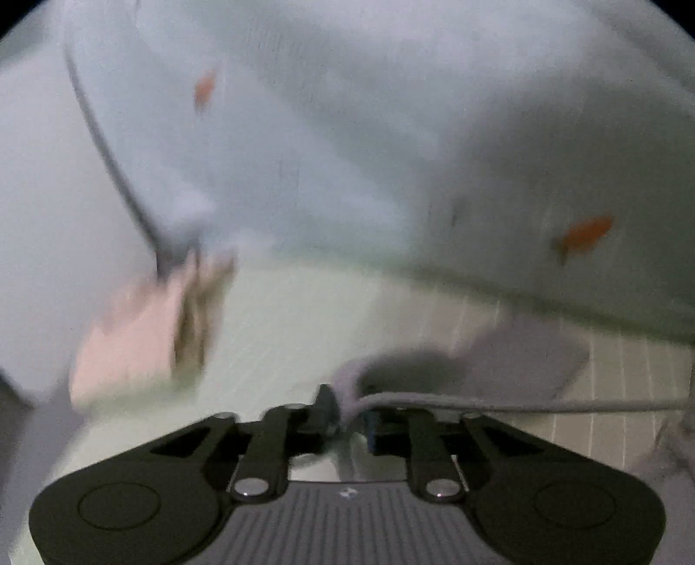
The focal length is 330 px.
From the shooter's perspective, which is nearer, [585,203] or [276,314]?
[585,203]

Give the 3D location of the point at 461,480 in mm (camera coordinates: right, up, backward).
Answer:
(24, -35, -61)

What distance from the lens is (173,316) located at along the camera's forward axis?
0.344m

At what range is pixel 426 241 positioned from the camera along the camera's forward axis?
12.85 inches

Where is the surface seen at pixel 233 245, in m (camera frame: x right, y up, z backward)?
(-0.191, 0.121, -0.506)

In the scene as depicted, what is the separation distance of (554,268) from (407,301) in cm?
16.7

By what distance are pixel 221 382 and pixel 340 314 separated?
15.2 cm

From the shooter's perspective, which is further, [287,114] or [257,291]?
[257,291]

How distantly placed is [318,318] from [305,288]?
0.064m

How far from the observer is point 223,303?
428 mm

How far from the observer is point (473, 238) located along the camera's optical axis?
290mm

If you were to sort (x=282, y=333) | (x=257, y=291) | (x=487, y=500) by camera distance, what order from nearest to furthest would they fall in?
1. (x=487, y=500)
2. (x=282, y=333)
3. (x=257, y=291)

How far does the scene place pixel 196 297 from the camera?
0.432m

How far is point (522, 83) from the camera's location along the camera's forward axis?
0.167 m

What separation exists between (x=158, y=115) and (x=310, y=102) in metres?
0.266

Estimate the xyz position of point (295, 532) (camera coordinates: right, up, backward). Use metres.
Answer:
(-0.009, -0.037, -0.048)

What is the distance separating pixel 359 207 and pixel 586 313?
274 millimetres

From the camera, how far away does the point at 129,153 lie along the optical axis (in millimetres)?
411

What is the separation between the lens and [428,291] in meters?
0.371

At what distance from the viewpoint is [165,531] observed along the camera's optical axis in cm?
4.2

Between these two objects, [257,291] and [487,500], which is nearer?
[487,500]

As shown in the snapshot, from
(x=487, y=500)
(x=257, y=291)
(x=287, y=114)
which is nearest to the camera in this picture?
(x=487, y=500)

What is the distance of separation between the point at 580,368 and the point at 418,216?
22.1 cm
